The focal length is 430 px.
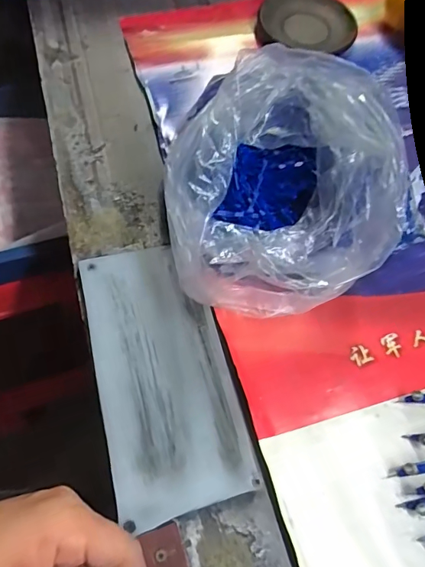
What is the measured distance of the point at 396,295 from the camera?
36.2 centimetres

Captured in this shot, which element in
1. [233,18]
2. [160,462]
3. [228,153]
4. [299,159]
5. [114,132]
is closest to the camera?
[160,462]

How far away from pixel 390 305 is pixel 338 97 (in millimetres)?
168

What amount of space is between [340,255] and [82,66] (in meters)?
0.358

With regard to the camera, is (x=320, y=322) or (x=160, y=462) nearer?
(x=160, y=462)

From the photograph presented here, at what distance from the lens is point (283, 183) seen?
369 mm

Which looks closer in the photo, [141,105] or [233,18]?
[141,105]

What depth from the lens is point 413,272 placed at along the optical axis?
37.1cm

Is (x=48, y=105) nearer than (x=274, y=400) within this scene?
No

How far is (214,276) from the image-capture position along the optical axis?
29.7 cm

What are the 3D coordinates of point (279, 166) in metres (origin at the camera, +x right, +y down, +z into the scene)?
(0.058, -0.100, 0.374)

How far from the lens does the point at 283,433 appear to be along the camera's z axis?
0.987 feet

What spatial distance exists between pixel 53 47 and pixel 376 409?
0.493 m

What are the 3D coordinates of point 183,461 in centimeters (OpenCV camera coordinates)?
(-1.9, 11.7, 28.4)

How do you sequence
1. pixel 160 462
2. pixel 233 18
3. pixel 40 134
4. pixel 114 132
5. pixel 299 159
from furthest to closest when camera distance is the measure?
pixel 40 134
pixel 233 18
pixel 114 132
pixel 299 159
pixel 160 462

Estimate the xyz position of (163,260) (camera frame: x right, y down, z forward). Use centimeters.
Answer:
(-4.0, -1.9, 36.1)

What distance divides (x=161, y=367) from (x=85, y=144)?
23.8 cm

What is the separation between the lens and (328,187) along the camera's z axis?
34.8 centimetres

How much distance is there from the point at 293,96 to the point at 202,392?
236 mm

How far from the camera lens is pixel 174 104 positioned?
1.493ft

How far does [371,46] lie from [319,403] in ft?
1.452

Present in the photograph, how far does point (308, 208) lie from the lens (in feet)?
1.176

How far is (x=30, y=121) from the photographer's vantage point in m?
0.632
